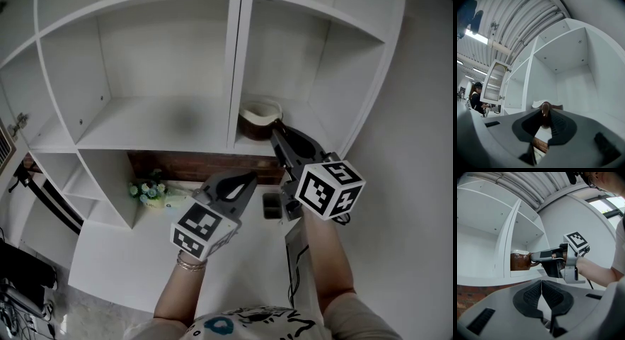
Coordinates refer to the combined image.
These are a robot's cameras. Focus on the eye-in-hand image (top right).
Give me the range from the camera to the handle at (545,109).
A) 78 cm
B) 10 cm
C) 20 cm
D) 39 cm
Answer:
B)
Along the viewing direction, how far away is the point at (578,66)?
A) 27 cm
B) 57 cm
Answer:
A)
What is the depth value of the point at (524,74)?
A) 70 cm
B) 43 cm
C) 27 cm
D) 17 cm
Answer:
B)
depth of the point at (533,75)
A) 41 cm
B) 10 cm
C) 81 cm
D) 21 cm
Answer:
D)
